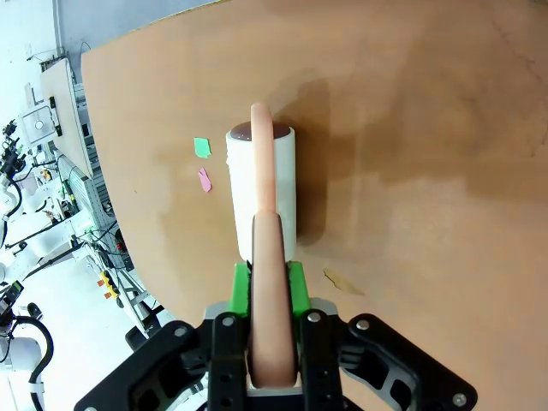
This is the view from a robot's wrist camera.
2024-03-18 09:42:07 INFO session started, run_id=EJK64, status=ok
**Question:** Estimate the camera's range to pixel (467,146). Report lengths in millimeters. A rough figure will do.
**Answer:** Around 140 mm.

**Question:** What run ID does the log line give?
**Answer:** EJK64

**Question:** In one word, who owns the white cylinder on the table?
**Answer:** Unknown

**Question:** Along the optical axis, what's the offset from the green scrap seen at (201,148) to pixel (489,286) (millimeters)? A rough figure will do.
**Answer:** Around -144 mm.

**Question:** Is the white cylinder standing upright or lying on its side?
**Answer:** It looks like it is standing upright.

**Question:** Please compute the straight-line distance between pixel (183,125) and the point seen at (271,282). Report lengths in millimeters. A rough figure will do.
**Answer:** Around 236 mm.

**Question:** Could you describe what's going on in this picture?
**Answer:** A black gripper with green parts is over a brown tabletop, with a long tan object in line with it and a white cylinder just beyond. Two small scraps, one green and one pink, lie on the table to the left. Robot equipment and cables clutter the bright room in the background at the left.

